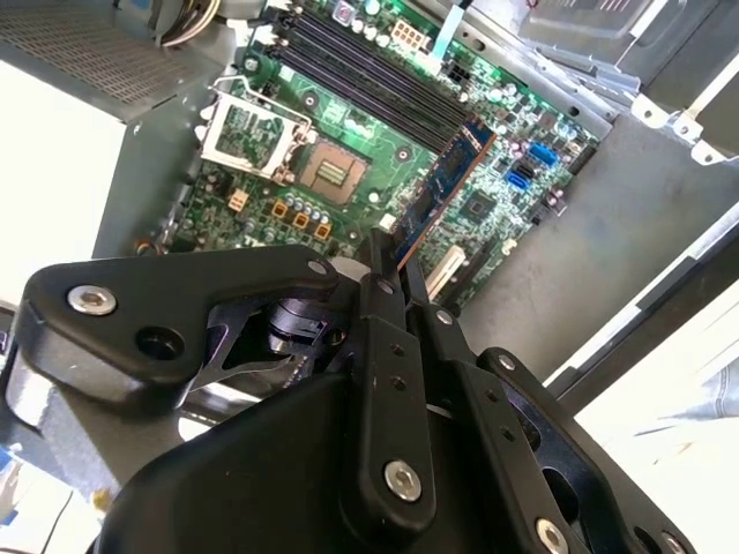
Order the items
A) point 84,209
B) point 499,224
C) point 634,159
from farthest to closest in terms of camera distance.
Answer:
1. point 499,224
2. point 634,159
3. point 84,209

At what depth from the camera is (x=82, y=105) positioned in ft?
0.58

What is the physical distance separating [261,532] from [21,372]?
4.6cm

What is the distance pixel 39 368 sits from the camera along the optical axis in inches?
2.66

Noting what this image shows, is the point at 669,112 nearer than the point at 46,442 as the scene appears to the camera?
No

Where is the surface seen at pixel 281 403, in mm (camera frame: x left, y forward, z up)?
(14, 75, -21)

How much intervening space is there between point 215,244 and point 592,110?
30.2 centimetres

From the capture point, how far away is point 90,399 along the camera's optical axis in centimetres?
6.7

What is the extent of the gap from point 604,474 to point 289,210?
11.79 inches

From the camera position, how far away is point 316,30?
28.3cm

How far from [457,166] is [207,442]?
103mm

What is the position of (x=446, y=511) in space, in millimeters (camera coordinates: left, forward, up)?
(-12, 69, -36)

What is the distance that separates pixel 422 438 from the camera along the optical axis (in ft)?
0.24

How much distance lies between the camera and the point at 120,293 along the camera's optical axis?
0.243ft

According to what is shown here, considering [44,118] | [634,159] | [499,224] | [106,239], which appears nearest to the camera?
[44,118]

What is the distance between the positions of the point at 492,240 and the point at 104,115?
278 millimetres

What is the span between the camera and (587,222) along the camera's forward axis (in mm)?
310

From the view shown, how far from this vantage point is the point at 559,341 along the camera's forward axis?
28.7 cm

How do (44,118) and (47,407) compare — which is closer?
(47,407)

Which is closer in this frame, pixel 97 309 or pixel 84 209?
pixel 97 309

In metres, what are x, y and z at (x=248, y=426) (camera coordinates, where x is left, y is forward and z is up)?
(0.018, 0.068, -0.023)

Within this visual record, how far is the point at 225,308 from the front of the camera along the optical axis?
0.09 metres

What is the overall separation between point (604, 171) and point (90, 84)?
0.31 m
